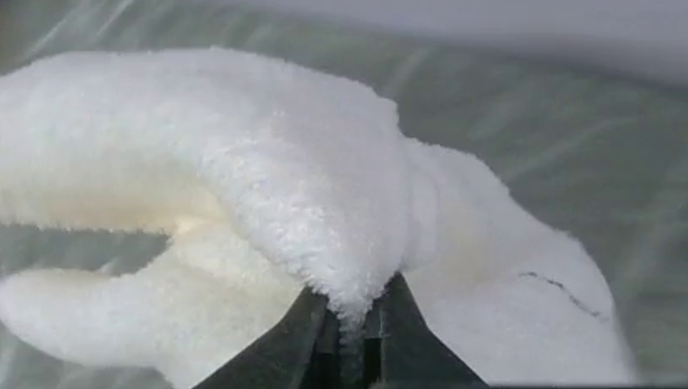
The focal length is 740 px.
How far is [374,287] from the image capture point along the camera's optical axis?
126mm

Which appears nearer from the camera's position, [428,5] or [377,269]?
[377,269]

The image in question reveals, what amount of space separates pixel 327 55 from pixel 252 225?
10.41 inches

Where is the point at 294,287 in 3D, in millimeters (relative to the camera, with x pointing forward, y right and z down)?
(148, -10, 19)

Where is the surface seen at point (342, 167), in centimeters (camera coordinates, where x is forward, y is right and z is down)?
(14.7, 0.0, -0.5)

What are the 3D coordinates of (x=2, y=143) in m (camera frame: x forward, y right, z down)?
(0.169, -0.076, -0.011)

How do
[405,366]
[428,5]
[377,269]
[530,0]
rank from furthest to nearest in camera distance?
1. [428,5]
2. [530,0]
3. [377,269]
4. [405,366]

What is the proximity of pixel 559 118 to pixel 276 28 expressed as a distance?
0.527ft

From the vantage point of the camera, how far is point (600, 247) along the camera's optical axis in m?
0.325

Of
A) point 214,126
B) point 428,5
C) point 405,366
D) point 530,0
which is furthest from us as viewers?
point 428,5

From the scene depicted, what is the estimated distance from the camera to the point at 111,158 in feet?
0.530

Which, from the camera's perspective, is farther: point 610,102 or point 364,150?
point 610,102

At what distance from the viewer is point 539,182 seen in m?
0.341

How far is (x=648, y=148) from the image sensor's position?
1.095 ft

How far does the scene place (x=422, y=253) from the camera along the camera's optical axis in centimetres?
15.2

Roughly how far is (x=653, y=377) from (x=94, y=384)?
0.849 feet

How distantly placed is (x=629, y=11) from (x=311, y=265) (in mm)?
236

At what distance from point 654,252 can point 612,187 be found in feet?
0.115

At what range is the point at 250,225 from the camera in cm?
14.0

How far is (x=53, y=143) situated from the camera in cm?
16.5

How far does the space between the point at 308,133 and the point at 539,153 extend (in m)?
0.219

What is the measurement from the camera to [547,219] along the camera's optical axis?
334 millimetres

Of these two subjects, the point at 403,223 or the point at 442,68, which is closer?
the point at 403,223
